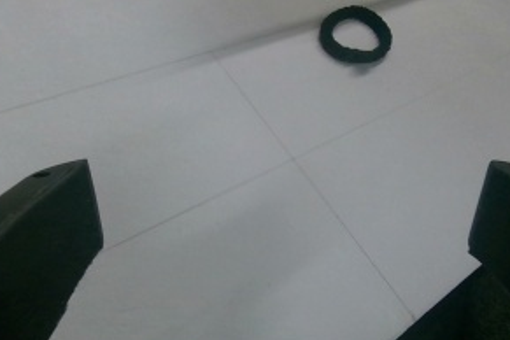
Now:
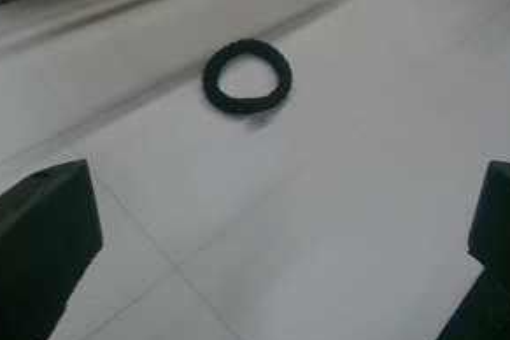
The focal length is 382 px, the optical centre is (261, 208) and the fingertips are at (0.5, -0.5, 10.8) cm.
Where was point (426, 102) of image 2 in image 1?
[502, 82]
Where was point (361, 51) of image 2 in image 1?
[451, 32]
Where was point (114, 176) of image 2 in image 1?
[249, 87]
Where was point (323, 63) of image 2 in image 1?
[417, 36]
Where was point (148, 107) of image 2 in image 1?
[276, 44]
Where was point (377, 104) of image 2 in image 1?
[460, 74]
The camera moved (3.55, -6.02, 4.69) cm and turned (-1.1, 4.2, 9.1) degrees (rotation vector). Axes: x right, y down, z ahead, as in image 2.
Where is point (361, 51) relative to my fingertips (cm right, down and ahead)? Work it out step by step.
Same point in image 1: (451, 32)
Lens distortion: small
Corrected for the turn = (451, 32) rotated by (1.1, -4.2, -9.1) degrees = (389, 3)
Shift in y = 3 - 51 = -48 px
Pixels from centre = 3 - 208 = -205 px
Depth = (focal length * move down - pixels from centre * move ahead) / shift = (382 * (-6.02) - (-205) * 4.69) / (-48) = (-2299.64 - (-961.45)) / (-48) = -1338.19 / (-48) = 27.9 cm
Right of the camera ~ 7.4 cm
Down from the camera ~ -11.6 cm
From the fingertips = (right, down, depth) - fingertips = (7.4, -11.6, 27.9) - (0.5, -0.5, 10.8) = (6.9, -11.1, 17.1) cm
Between the fingers? no
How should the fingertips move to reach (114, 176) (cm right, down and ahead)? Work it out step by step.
Same point in image 1: (249, 87)
Lens distortion: small
Corrected for the turn = (249, 87) rotated by (1.1, -4.2, -9.1) degrees = (201, 84)
Shift in y = 84 - 176 = -92 px
Pixels from centre = 84 - 208 = -124 px
Depth = (focal length * move down - pixels from centre * move ahead) / shift = (382 * (-6.02) - (-124) * 4.69) / (-92) = (-2299.64 - (-581.56)) / (-92) = -1718.08 / (-92) = 18.7 cm
Right of the camera = (x - centre x) * depth / focal length = (114 - 261) * 18.7 / 382 = -7.2 cm
Down from the camera = (y - centre y) * depth / focal length = (176 - 208) * 18.7 / 382 = -1.6 cm
From the fingertips = (right, down, depth) - fingertips = (-7.2, -1.6, 18.7) - (0.5, -0.5, 10.8) = (-7.7, -1.1, 7.9) cm
Between the fingers? no
